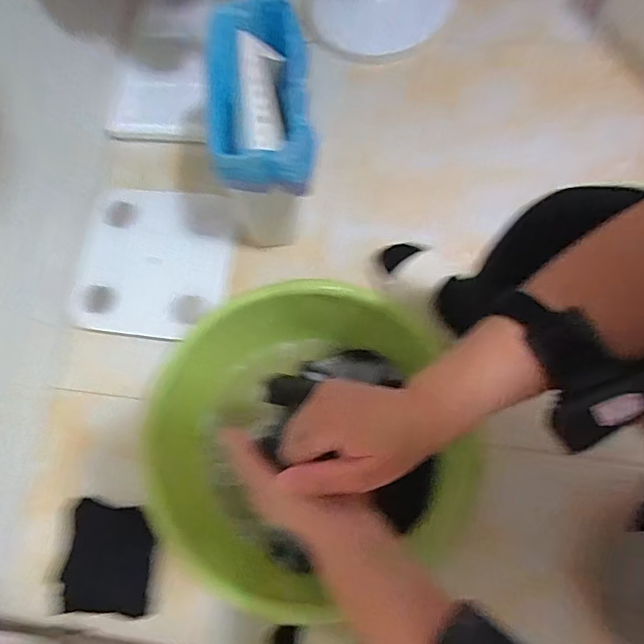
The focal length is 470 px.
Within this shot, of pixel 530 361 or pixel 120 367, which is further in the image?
pixel 120 367

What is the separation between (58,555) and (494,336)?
0.763 metres

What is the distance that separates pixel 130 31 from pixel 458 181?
2.446 ft

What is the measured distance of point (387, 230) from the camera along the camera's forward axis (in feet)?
3.140

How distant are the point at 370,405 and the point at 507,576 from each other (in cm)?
58.3

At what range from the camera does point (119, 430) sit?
78.9cm

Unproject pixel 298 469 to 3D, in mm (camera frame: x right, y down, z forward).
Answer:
(-17, 102, 309)

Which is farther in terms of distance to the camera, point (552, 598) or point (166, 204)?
point (166, 204)

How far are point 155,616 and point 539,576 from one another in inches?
23.60

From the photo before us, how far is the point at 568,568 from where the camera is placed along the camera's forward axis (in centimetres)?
71.5

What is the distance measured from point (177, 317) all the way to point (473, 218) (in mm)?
589

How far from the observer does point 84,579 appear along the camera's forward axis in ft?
2.255

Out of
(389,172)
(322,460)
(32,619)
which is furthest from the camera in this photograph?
(389,172)

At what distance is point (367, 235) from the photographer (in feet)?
3.105

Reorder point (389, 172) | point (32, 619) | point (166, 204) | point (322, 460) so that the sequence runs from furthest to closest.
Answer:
point (389, 172), point (166, 204), point (32, 619), point (322, 460)

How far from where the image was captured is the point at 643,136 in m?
0.919

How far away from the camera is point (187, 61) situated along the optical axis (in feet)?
3.282

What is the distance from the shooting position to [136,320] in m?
0.833

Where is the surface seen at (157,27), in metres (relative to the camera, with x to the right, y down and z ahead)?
(-0.349, -0.603, 1.006)

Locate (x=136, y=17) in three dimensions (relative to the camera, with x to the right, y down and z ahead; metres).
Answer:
(-0.394, -0.627, 1.009)

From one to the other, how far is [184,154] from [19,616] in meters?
0.909

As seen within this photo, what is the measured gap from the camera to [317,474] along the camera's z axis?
1.014 ft

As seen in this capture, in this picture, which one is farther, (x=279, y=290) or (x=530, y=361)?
(x=279, y=290)
